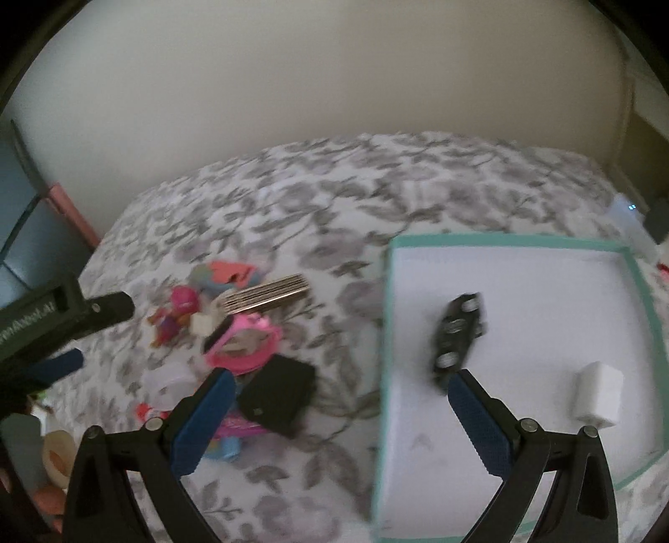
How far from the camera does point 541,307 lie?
0.174m

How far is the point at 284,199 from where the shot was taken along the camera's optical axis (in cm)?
33.3

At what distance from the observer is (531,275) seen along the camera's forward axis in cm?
19.1

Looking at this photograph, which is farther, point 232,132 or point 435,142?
point 232,132

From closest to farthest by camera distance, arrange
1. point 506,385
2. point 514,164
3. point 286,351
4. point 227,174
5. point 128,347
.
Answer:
point 506,385, point 286,351, point 128,347, point 514,164, point 227,174

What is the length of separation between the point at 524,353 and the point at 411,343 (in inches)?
3.75

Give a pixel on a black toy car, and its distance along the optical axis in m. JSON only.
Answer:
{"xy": [458, 336], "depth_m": 0.153}

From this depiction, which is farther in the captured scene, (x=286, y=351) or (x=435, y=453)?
(x=286, y=351)

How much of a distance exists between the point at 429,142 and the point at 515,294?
0.298 m

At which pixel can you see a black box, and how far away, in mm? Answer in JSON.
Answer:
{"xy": [278, 395], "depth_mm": 155}

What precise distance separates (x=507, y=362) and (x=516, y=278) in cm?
8.1

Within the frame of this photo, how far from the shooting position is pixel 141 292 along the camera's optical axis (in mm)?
317

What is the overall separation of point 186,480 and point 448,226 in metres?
0.365

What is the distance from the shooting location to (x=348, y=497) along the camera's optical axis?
0.139 m

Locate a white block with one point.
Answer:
(598, 395)

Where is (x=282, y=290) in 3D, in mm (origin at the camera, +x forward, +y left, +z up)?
(222, 50, 3)

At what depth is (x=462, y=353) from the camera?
0.149 m

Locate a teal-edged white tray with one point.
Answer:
(640, 293)

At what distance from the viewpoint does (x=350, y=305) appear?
0.224 meters

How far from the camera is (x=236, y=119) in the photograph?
0.443 metres

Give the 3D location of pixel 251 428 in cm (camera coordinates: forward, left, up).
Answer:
(16.2, 6.4, -9.8)
